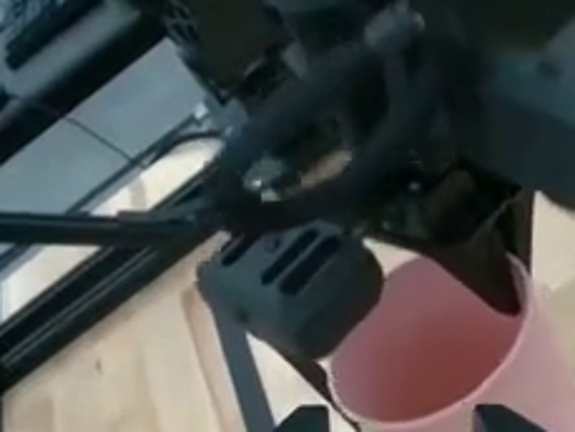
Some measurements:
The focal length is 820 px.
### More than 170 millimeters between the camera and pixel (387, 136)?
yes

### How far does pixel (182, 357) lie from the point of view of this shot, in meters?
0.632 meters

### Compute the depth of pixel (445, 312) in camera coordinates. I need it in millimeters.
320 millimeters

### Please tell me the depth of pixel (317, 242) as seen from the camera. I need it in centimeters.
22.2 centimeters

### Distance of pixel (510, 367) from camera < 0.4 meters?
yes

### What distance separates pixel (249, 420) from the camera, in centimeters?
54.3 centimeters

